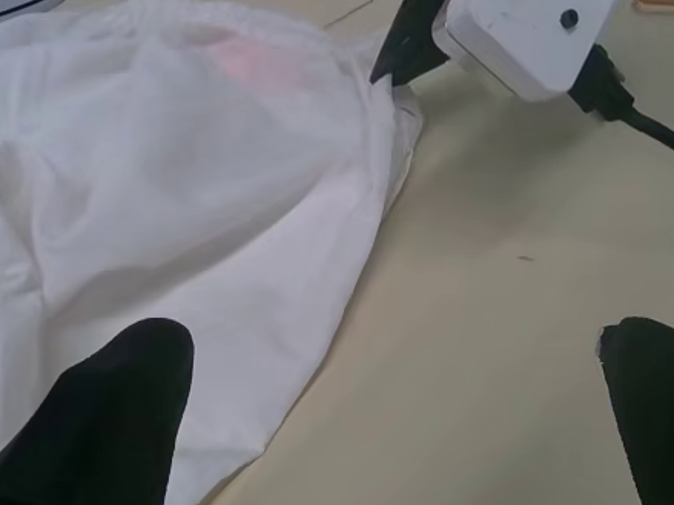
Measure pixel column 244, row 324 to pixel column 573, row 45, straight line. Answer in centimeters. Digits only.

15.5

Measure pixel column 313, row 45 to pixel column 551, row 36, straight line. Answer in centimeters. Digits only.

19.7

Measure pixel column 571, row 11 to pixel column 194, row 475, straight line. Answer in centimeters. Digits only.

19.7

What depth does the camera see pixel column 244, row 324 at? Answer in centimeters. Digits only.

24.3

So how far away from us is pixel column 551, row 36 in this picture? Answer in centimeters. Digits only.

19.2

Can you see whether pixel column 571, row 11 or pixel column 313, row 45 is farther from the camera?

pixel column 313, row 45

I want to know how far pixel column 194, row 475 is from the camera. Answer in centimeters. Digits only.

20.5

